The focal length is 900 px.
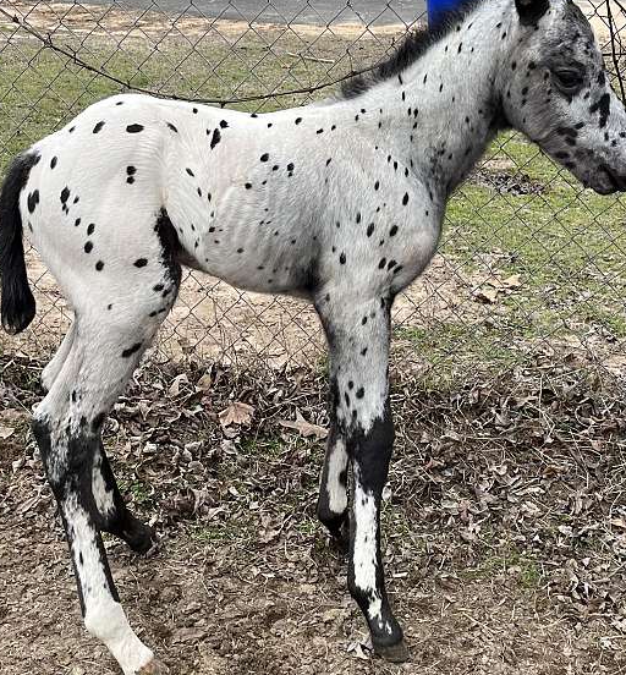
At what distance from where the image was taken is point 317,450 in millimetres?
4018

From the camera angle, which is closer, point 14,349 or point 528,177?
point 14,349

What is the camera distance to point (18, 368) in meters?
4.46

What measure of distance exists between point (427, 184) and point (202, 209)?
0.73m

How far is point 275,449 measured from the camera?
405cm

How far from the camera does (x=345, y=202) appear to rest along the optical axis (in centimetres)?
282

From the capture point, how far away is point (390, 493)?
3.78 m

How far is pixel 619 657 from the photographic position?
9.86 feet

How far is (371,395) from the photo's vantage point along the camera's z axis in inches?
115

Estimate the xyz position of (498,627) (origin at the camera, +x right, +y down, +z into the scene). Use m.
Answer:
(0.64, 1.01, 3.14)

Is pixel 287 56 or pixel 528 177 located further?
pixel 287 56

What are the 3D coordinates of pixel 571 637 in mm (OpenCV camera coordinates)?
(885, 1027, 3090)

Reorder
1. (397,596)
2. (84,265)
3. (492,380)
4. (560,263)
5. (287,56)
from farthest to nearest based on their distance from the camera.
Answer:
(287,56) → (560,263) → (492,380) → (397,596) → (84,265)

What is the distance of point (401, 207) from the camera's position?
2.82 metres

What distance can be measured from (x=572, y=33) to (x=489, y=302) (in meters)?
2.57

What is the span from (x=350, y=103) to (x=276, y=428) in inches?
67.6

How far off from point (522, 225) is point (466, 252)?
595mm

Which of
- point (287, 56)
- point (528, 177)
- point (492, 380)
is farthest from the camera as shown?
point (287, 56)

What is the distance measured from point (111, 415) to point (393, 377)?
136 centimetres

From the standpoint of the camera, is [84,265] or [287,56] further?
[287,56]

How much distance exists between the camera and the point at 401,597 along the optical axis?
3285 mm

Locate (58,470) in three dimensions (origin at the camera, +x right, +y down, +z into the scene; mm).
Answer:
(-814, 424, 2876)

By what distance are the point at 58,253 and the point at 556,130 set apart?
1.60m
